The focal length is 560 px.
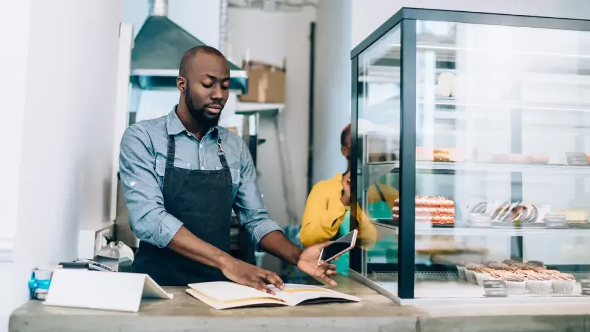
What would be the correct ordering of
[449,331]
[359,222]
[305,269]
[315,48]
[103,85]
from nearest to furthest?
[449,331] < [305,269] < [359,222] < [103,85] < [315,48]

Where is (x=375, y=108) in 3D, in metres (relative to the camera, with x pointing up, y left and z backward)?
(0.23, -0.33, -2.28)

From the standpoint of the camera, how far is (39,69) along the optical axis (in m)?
1.66

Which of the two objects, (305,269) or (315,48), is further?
(315,48)

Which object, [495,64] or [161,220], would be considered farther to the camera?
[495,64]

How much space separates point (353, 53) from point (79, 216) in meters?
1.38

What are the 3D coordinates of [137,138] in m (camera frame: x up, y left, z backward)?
(0.10, 0.58, -2.06)

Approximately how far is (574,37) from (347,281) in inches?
50.5

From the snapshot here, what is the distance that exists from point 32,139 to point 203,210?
2.47ft

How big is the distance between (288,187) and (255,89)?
1.11 meters

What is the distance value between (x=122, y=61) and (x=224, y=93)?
58.3 inches

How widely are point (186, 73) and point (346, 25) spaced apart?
2.53 meters

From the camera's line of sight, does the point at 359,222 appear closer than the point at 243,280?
No

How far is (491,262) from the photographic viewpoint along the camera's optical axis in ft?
7.67

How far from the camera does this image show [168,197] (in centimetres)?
213

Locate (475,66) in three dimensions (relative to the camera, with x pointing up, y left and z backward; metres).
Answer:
(0.41, -0.75, -2.32)

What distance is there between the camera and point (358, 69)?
2432 mm

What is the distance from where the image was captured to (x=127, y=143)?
6.70 feet

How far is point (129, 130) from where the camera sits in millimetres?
2090

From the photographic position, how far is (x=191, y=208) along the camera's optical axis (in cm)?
217

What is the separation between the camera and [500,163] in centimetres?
221

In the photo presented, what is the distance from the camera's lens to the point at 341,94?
15.4ft

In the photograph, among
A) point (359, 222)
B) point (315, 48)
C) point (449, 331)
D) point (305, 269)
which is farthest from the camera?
point (315, 48)
